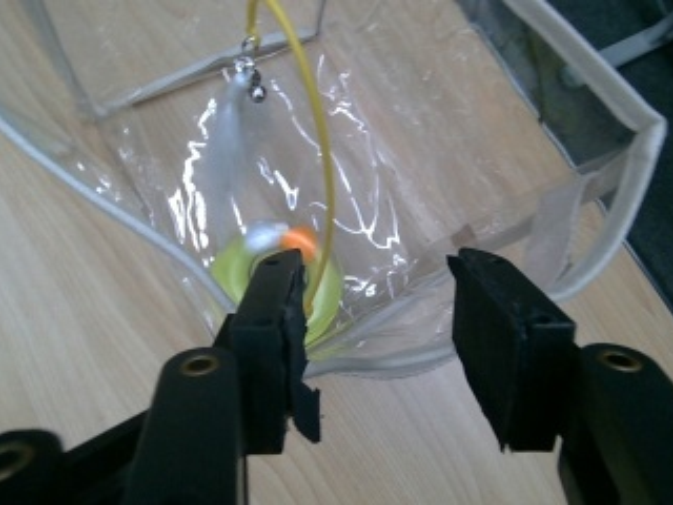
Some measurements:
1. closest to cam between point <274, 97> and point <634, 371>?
That would be point <634, 371>.
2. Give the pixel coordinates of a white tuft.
<228, 135>
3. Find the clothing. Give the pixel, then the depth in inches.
This photo doesn't show any clothing.
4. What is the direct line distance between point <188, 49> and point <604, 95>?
Best guess: 12.3 inches.
